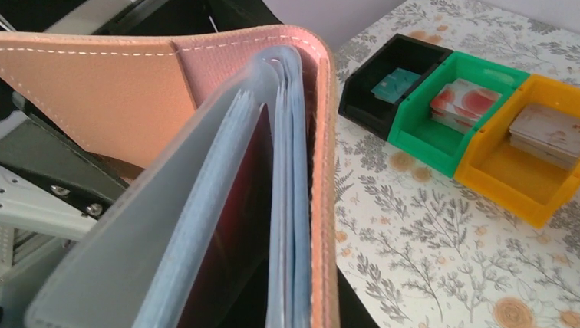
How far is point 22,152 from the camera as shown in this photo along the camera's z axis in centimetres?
12.5

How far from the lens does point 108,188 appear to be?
0.12 meters

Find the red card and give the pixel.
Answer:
(233, 203)

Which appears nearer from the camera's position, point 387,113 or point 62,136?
point 62,136

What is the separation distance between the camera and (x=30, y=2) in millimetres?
130

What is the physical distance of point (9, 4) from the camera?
0.417 feet

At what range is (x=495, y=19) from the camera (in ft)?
2.12

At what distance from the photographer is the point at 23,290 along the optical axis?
703mm

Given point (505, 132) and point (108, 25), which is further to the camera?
point (505, 132)

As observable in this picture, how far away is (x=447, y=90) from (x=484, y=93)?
0.06m

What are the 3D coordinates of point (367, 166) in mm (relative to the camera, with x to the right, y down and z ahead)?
(134, 4, 567)

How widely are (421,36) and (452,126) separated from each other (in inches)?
10.57

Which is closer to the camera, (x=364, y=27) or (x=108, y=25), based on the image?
(x=108, y=25)

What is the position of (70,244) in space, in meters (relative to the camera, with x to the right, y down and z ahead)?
(-0.487, 0.179, 0.733)

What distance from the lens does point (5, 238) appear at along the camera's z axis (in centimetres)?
79.9

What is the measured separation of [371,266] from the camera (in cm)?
47.1

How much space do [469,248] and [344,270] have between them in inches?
6.76

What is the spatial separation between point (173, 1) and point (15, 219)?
0.39 meters
